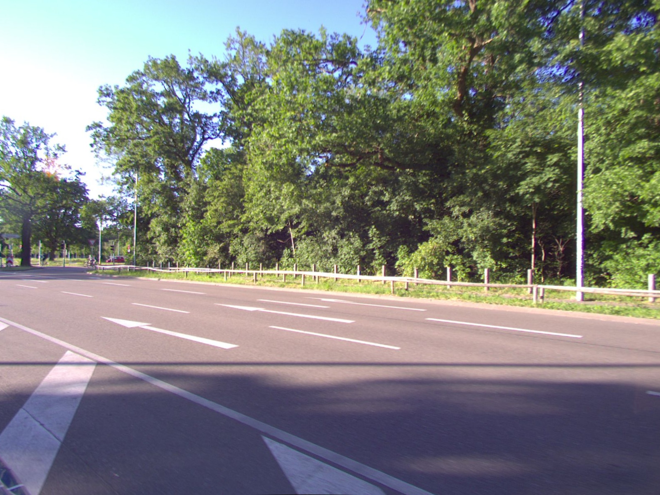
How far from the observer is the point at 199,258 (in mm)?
31533

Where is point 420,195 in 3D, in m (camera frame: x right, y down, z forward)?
(5.09, -2.84, 23.54)

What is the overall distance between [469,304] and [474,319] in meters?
3.30

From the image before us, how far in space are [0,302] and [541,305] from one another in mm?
16630

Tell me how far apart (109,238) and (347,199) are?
35476 mm

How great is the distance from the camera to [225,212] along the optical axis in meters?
33.1

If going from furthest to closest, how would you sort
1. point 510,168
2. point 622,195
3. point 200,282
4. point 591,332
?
point 200,282 > point 510,168 > point 622,195 > point 591,332

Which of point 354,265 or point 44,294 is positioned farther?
point 354,265

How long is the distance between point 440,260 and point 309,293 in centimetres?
645

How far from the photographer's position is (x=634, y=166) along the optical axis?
1366 centimetres

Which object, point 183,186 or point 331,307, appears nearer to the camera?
point 331,307

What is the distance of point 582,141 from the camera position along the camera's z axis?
1617 centimetres

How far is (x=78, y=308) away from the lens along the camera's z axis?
11.0 meters

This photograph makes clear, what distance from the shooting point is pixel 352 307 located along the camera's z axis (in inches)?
470

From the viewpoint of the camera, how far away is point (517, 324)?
9.10 m

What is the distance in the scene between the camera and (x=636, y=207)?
1318 cm

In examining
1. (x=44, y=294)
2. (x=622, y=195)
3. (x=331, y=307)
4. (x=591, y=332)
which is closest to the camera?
(x=591, y=332)

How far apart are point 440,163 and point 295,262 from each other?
10.6m

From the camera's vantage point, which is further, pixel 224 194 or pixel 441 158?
pixel 224 194

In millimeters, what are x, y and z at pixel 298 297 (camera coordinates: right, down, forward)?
(-1173, 1767, 14880)

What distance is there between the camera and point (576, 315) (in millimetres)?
11021

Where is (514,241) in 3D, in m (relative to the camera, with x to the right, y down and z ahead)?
(9.24, -0.26, 21.18)

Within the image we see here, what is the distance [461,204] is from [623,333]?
12.0 meters
